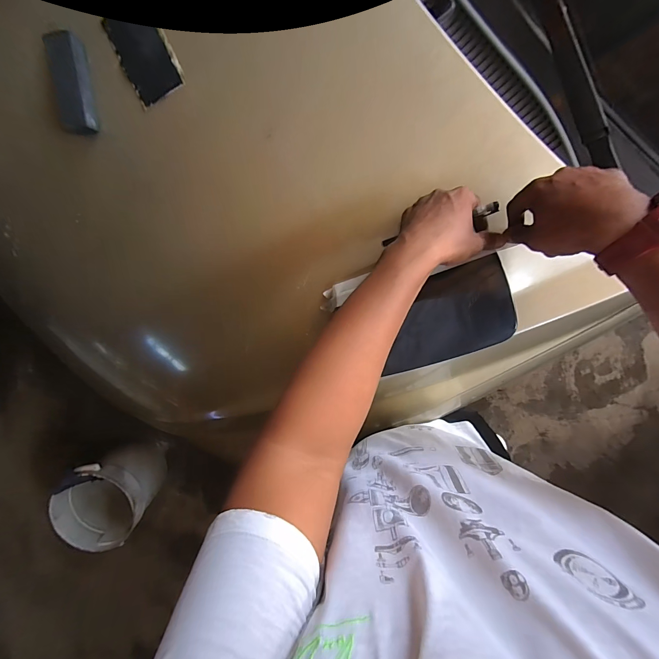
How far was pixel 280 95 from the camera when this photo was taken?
1.412 feet

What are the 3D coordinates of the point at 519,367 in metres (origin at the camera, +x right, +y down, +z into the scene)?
(0.326, 0.066, 0.542)

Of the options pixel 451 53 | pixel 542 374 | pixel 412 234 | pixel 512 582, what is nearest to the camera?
pixel 512 582

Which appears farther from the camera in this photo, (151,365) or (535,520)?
(151,365)

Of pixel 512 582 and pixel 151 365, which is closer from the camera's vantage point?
pixel 512 582

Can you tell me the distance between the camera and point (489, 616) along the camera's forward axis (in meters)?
0.187

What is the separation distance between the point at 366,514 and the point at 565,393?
1.539 m

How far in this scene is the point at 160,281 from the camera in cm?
97.0

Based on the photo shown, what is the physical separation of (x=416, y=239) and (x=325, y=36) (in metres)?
0.324

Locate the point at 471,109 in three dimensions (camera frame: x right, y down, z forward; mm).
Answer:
(177, -273, 392)

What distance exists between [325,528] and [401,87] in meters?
0.498

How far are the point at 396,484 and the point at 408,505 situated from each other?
37 mm

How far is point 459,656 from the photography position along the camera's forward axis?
151 mm

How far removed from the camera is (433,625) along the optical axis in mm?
165

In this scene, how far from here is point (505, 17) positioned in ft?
1.339

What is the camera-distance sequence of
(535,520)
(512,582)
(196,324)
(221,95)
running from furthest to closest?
(196,324)
(221,95)
(535,520)
(512,582)

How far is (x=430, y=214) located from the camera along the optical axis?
345 millimetres

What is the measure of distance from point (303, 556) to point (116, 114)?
578mm

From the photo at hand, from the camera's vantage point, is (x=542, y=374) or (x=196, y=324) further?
(x=542, y=374)

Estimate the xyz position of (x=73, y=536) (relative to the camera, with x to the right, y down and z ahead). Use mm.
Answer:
(-942, 761, 1162)

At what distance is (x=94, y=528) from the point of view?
3.922 ft

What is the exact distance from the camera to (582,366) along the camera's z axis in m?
1.426

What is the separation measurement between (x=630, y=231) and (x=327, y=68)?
15.71 inches
